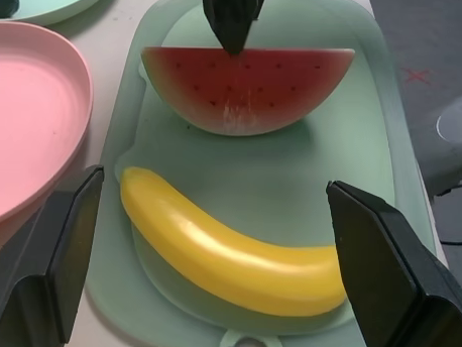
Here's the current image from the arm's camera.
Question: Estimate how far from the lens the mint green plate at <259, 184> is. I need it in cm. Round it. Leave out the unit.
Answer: 27

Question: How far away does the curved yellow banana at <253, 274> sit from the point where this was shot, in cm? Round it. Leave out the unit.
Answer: 21

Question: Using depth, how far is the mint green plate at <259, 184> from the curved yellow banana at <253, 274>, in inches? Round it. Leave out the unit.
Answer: 3

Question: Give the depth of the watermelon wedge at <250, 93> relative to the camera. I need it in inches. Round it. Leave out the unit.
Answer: 10

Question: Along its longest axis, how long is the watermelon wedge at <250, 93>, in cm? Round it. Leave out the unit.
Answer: 11

